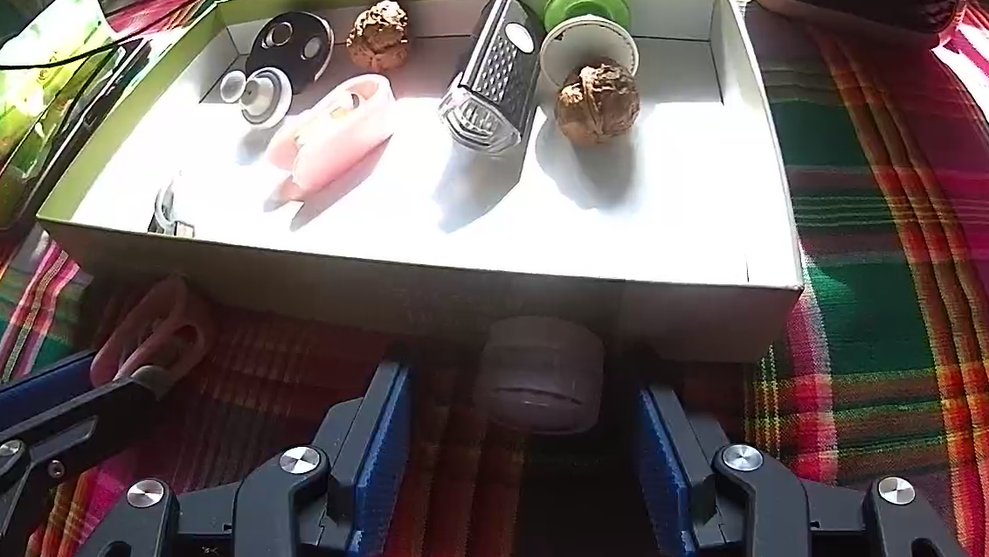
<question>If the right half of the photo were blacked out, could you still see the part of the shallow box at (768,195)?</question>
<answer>No</answer>
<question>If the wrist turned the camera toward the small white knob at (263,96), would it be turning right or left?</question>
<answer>Left</answer>
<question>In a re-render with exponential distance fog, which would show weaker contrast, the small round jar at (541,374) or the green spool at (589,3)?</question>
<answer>The green spool</answer>
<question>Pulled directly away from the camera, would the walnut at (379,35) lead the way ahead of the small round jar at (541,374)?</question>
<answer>Yes</answer>
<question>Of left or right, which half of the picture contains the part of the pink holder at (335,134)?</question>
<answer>Left</answer>
